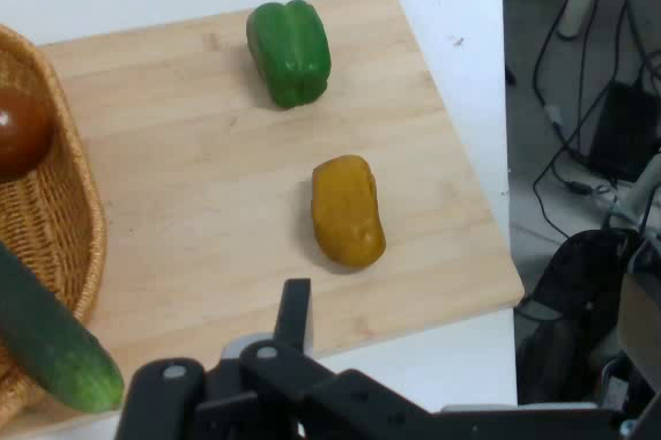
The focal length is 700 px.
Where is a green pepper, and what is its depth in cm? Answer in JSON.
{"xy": [287, 39], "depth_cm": 59.3}
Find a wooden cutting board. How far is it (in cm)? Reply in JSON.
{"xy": [202, 166], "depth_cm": 59.7}
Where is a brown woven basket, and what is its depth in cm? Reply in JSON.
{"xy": [45, 215], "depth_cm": 55.7}
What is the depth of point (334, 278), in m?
0.551
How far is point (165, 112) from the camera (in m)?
0.624
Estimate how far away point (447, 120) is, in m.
0.637
